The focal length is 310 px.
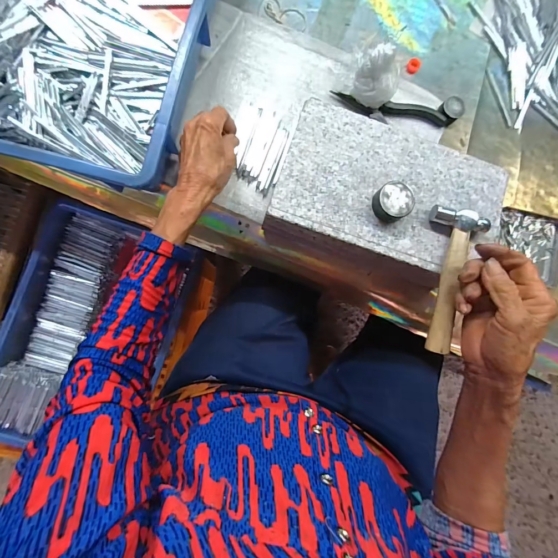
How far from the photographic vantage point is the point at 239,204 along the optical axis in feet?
1.322

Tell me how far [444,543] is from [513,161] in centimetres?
48.0

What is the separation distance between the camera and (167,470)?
29.2 centimetres

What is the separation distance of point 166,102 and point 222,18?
0.199 meters

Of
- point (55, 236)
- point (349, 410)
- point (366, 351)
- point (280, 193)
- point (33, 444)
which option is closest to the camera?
point (33, 444)

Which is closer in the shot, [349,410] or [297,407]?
[297,407]

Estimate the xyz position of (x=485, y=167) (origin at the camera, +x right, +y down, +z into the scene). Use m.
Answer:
(0.233, -0.126, 0.356)

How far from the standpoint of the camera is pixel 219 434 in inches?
11.83

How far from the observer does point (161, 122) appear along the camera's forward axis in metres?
0.321

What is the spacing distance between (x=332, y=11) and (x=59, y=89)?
0.374m

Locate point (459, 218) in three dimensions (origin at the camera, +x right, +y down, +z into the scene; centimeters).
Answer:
(18.8, -6.3, 32.7)

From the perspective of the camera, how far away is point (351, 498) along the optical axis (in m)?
0.267

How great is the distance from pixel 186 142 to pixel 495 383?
0.371m

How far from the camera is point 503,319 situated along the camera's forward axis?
26.2 centimetres

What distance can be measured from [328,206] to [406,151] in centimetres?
10.9

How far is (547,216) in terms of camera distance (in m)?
0.446

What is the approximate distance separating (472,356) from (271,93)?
1.289 ft

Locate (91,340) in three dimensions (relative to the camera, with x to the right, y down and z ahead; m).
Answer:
(-0.163, 0.054, 0.273)

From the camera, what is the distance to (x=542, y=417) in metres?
0.961

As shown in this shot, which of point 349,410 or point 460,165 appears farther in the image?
point 349,410

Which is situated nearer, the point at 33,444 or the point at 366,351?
the point at 33,444

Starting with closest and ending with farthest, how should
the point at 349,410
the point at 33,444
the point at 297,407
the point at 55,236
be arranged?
the point at 33,444 < the point at 297,407 < the point at 349,410 < the point at 55,236

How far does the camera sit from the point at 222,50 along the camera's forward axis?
41.9 centimetres
